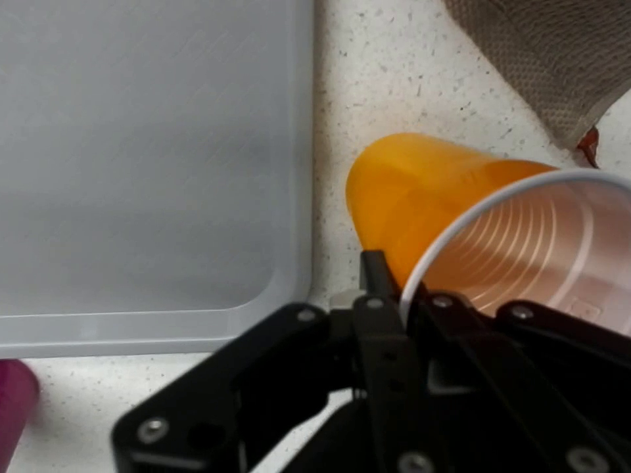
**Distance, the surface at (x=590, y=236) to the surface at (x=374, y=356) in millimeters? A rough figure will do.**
120

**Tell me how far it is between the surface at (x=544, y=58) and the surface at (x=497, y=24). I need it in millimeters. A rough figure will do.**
27

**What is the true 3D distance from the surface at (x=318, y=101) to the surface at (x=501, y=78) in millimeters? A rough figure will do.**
83

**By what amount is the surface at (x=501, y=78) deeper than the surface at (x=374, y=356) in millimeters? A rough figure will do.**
122

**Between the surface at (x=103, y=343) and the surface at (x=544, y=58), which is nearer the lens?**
surface at (x=544, y=58)

